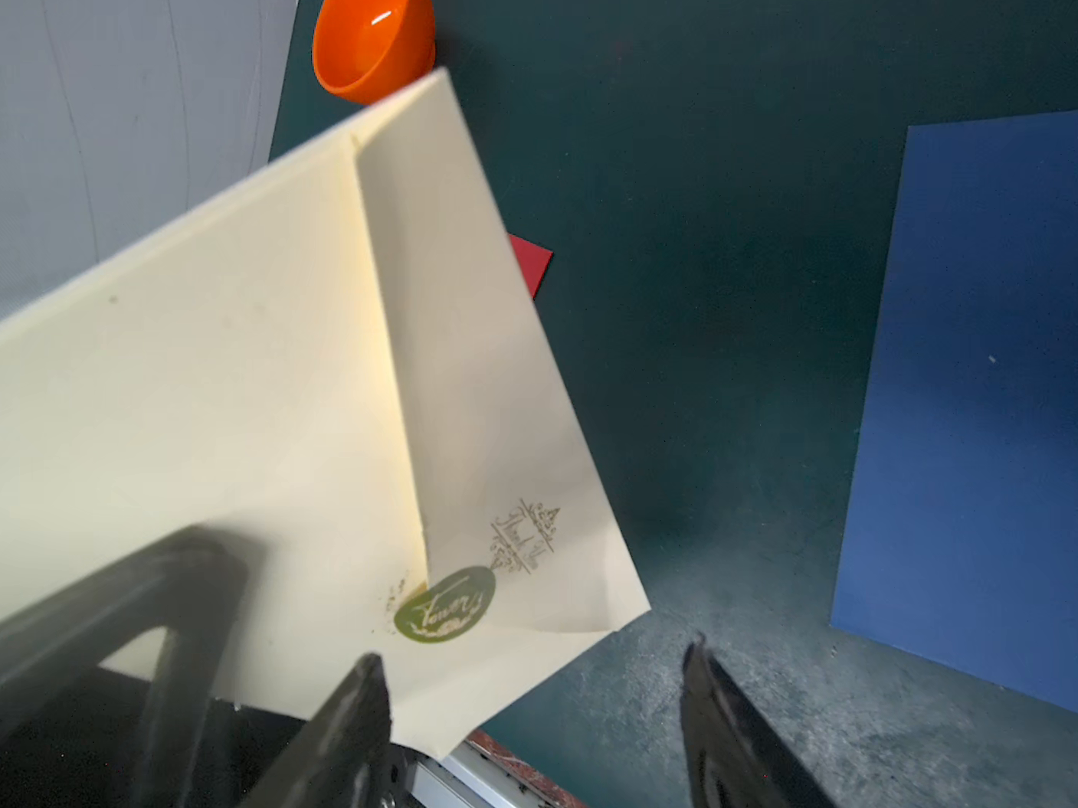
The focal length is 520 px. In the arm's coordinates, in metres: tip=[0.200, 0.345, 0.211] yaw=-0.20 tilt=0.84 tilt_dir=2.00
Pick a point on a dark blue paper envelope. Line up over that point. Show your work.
Dark blue paper envelope: pixel (1059, 215)
Spot straight below the gripper: (746, 571)
Gap right in the image ~ 0.129 m
Gap up in the image ~ 0.139 m
Image right, in the arm's axes = (cos(yaw), sin(yaw)) = (cos(-0.20), sin(-0.20)) = (0.980, -0.199)
Image up, in the arm's axes = (-sin(yaw), cos(yaw)) = (0.199, 0.980)
Move = gap right * image right + gap up * image up = 0.129 * (0.980, -0.199) + 0.139 * (0.199, 0.980) = (0.154, 0.111) m
Goal = tip + move = (0.200, 0.345) + (0.154, 0.111) = (0.354, 0.456) m
Length of the move = sqrt(0.154**2 + 0.111**2) = 0.190 m
Lined up before moving (within 0.02 m)? 0.190 >= 0.02, so no
